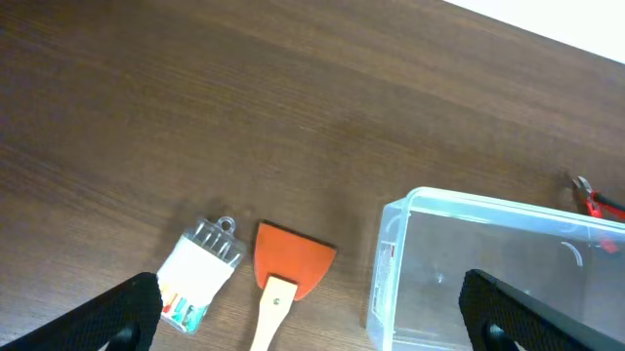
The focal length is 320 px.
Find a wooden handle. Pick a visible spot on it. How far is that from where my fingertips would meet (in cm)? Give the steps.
Where the fingertips would meet: pixel (310, 288), depth ≈ 9.5 cm
Wooden handle: pixel (278, 293), depth ≈ 35.5 cm
Ahead = object depth - fingertip depth = 35.5 - 9.5 = 26.0 cm
Right of the fingertips ≈ -3.8 cm
Down from the fingertips ≈ 9.9 cm
Distance = √(ahead² + right² + down²) = √(26.0² + (-3.8)² + 9.9²) = 28.1 cm
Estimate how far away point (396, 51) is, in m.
0.436
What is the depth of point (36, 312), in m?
0.338
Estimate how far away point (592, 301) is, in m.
0.417
